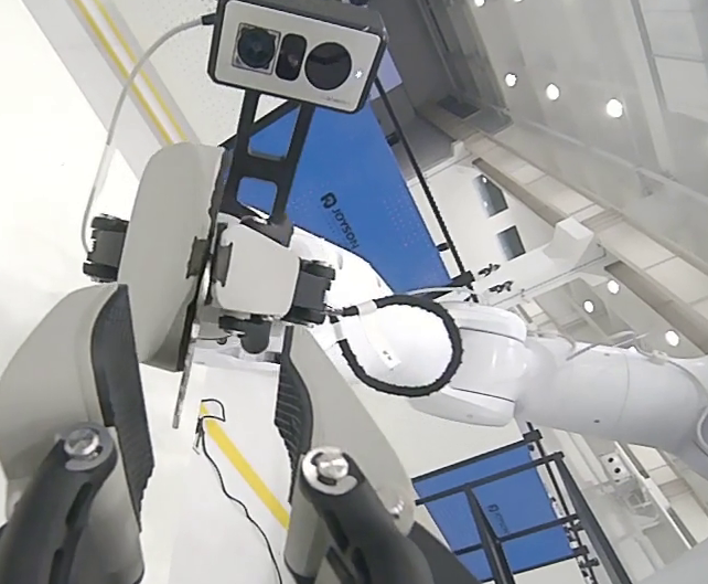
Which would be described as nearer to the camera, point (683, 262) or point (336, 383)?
point (336, 383)

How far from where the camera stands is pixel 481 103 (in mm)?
7123

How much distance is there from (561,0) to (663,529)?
4.70 m

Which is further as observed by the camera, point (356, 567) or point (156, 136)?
point (156, 136)

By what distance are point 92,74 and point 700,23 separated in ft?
13.80

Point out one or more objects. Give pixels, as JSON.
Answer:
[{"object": "key", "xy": [184, 382]}]

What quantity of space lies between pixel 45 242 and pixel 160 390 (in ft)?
0.56

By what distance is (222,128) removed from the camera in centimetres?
294.2

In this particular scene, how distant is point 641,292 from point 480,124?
9.051 ft

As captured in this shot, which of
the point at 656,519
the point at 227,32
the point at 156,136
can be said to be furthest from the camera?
the point at 656,519

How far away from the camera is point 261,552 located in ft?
6.54

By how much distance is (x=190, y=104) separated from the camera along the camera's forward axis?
2.86m

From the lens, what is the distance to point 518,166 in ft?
22.10

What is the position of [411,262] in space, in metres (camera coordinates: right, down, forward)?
(0.313, -0.162, 3.153)

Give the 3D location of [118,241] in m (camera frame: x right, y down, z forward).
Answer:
(-0.080, -0.019, 0.173)

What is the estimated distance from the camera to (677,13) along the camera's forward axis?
4461 mm

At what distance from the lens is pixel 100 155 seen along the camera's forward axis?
556 mm

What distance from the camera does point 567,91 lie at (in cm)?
604.3
